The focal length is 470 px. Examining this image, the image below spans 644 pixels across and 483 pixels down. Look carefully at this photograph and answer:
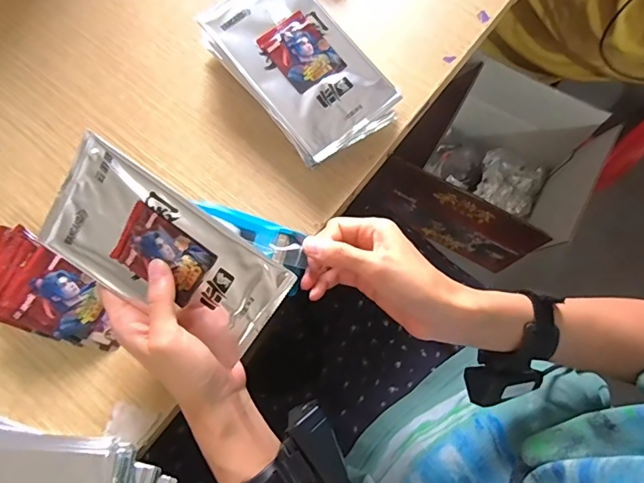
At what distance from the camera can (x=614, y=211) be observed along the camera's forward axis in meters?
1.266

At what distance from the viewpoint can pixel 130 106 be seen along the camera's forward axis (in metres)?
0.478

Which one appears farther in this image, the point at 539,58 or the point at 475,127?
the point at 475,127

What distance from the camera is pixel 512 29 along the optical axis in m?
0.966

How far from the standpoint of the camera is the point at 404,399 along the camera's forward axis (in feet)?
1.660

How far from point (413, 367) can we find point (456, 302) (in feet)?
0.711

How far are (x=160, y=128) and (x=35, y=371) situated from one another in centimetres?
24.1

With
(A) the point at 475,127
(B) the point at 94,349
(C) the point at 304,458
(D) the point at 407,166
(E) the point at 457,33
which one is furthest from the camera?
(A) the point at 475,127

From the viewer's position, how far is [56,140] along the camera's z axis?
472 millimetres

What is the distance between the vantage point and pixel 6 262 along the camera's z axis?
400mm

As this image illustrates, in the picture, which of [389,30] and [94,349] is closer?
[94,349]

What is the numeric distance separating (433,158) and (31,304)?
91.8 cm

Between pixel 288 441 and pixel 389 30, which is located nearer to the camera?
pixel 288 441

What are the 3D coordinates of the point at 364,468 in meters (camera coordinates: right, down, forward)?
(0.046, 0.233, 0.478)

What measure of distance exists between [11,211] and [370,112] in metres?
0.343

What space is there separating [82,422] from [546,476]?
14.80 inches

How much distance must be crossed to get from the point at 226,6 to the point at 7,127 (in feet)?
0.795

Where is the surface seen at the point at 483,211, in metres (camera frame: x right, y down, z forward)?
(0.324, -0.060, 0.898)

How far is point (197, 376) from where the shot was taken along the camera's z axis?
34.0 centimetres

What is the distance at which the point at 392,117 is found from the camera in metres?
0.450

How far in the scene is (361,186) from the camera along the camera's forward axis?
1.466 ft

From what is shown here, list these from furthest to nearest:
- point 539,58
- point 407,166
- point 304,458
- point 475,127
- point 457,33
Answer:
point 475,127, point 539,58, point 407,166, point 457,33, point 304,458

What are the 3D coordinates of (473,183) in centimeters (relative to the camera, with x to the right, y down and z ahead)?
(39.1, -14.8, 115.4)
